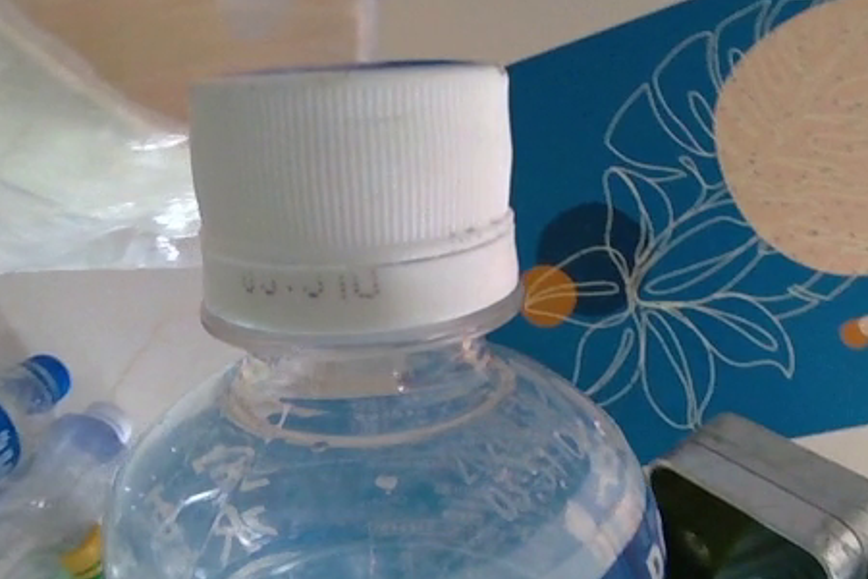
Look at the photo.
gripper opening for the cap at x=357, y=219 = 0.031 m
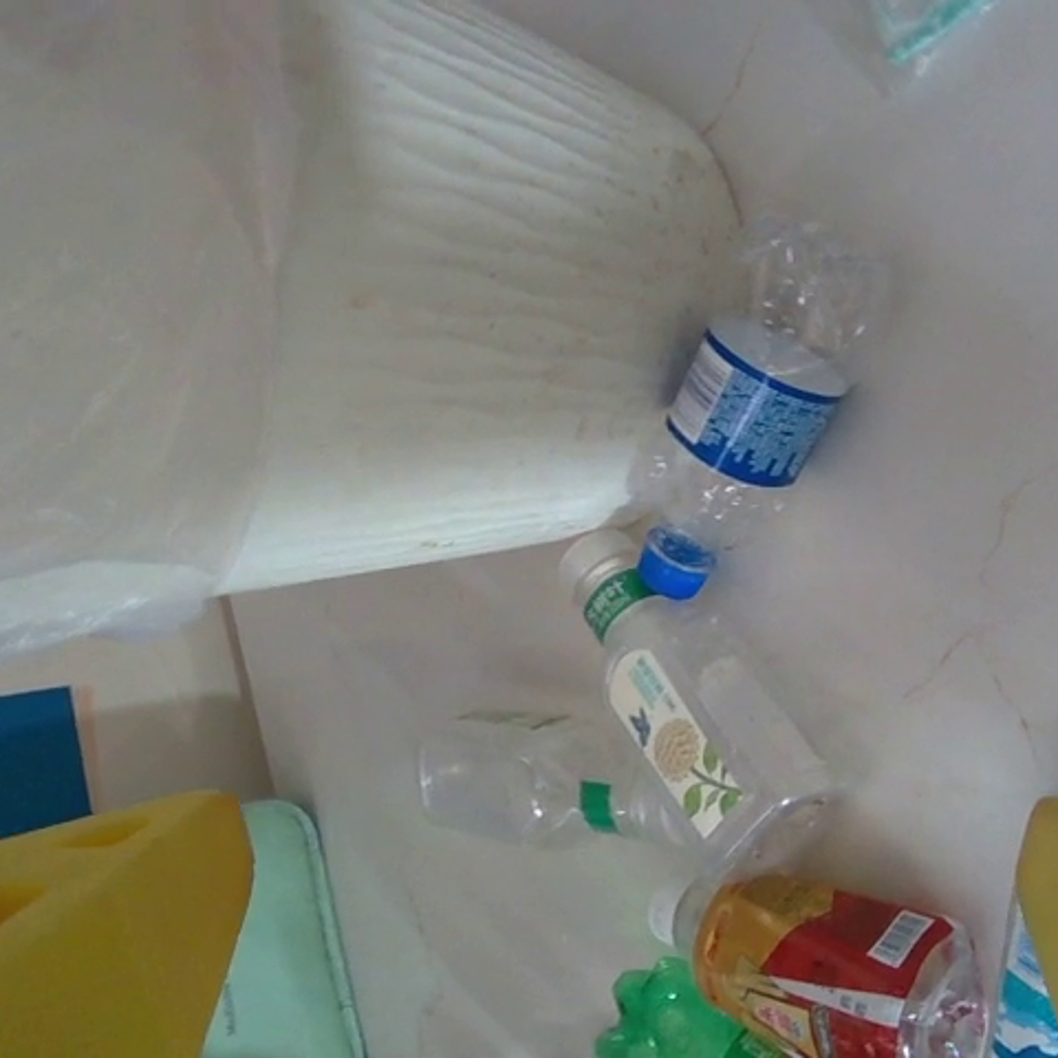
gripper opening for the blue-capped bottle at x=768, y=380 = 0.054 m
